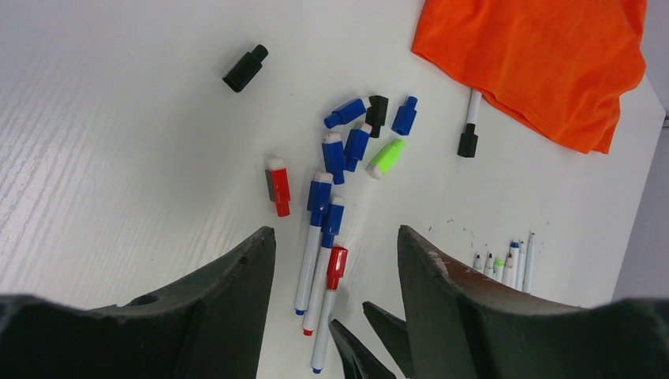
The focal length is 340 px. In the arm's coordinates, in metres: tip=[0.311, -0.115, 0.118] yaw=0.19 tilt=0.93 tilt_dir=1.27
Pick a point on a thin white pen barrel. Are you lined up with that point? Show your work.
Thin white pen barrel: pixel (310, 323)
Spot straight below the gripper: (254, 205)
Error right in the picture ≈ 0.042 m
Error up in the picture ≈ -0.099 m
Picture right, in the arm's axes = (cos(yaw), sin(yaw)) = (cos(0.19), sin(0.19)) = (0.982, 0.189)
Picture up, in the arm's axes = (-sin(yaw), cos(yaw)) = (-0.189, 0.982)
Move = error right · picture right + error up · picture up = 0.042 · (0.982, 0.189) + (-0.099) · (-0.189, 0.982) = (0.060, -0.089) m
Goal = tip + move = (0.311, -0.115) + (0.060, -0.089) = (0.371, -0.204) m
Length of the move = √(0.060² + (-0.089)²) = 0.107 m
Lined up (within 0.02 m)? 0.107 ≥ 0.02, so no
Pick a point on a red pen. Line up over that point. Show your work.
Red pen: pixel (274, 173)
Spot straight below the gripper: (254, 205)
Error right in the picture ≈ 0.010 m
Error up in the picture ≈ 0.022 m
Picture right, in the arm's axes = (cos(yaw), sin(yaw)) = (cos(0.19), sin(0.19)) = (0.982, 0.189)
Picture up, in the arm's axes = (-sin(yaw), cos(yaw)) = (-0.189, 0.982)
Move = error right · picture right + error up · picture up = 0.010 · (0.982, 0.189) + 0.022 · (-0.189, 0.982) = (0.006, 0.023) m
Goal = tip + move = (0.311, -0.115) + (0.006, 0.023) = (0.317, -0.092) m
Length of the move = √(0.006² + 0.023²) = 0.024 m
Lined up to begin with (within 0.02 m)? 0.024 ≥ 0.02, so no
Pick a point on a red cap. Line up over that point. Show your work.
Red cap: pixel (338, 256)
Spot straight below the gripper: (254, 205)
Error right in the picture ≈ 0.064 m
Error up in the picture ≈ -0.045 m
Picture right, in the arm's axes = (cos(yaw), sin(yaw)) = (cos(0.19), sin(0.19)) = (0.982, 0.189)
Picture up, in the arm's axes = (-sin(yaw), cos(yaw)) = (-0.189, 0.982)
Move = error right · picture right + error up · picture up = 0.064 · (0.982, 0.189) + (-0.045) · (-0.189, 0.982) = (0.071, -0.032) m
Goal = tip + move = (0.311, -0.115) + (0.071, -0.032) = (0.382, -0.147) m
Length of the move = √(0.071² + (-0.032)²) = 0.078 m
Lined up to begin with (within 0.02 m)? 0.078 ≥ 0.02, so no
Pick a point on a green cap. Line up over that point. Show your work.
Green cap: pixel (382, 162)
Spot straight below the gripper: (254, 205)
Error right in the picture ≈ 0.105 m
Error up in the picture ≈ 0.029 m
Picture right, in the arm's axes = (cos(yaw), sin(yaw)) = (cos(0.19), sin(0.19)) = (0.982, 0.189)
Picture up, in the arm's axes = (-sin(yaw), cos(yaw)) = (-0.189, 0.982)
Move = error right · picture right + error up · picture up = 0.105 · (0.982, 0.189) + 0.029 · (-0.189, 0.982) = (0.098, 0.048) m
Goal = tip + move = (0.311, -0.115) + (0.098, 0.048) = (0.409, -0.067) m
Length of the move = √(0.098² + 0.048²) = 0.109 m
Lined up to begin with (within 0.02 m)? 0.109 ≥ 0.02, so no
